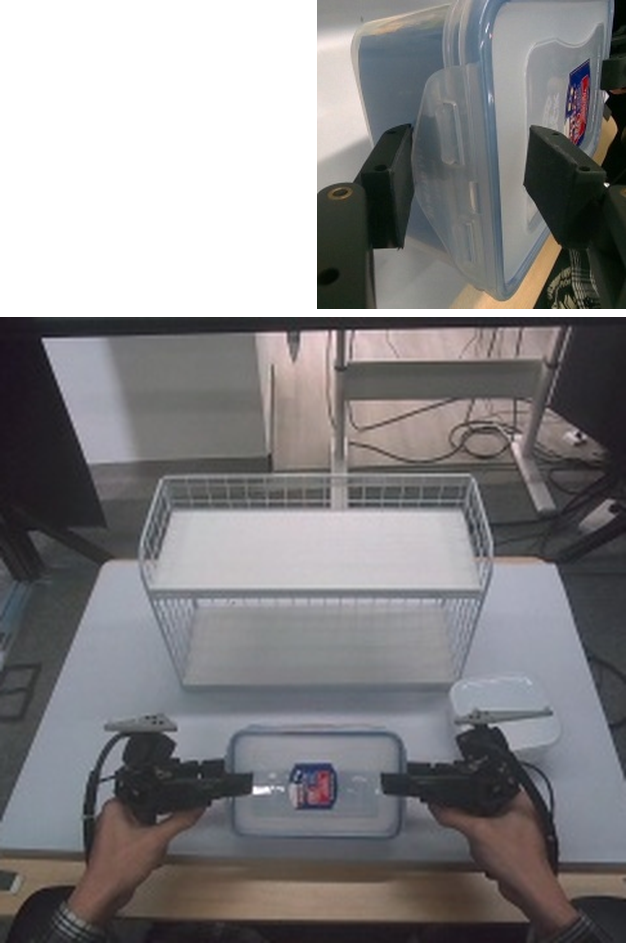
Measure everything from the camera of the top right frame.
[INFO] dist the box at (x=540, y=77) to the surface at (x=524, y=121): 3.2 centimeters
[INFO] camera range to the surface at (x=614, y=282): 7.0 centimeters
[INFO] the box at (x=540, y=77) depth value: 16.3 centimeters
[INFO] Distance (the surface at (x=482, y=236), the surface at (x=366, y=63)): 9.5 centimeters
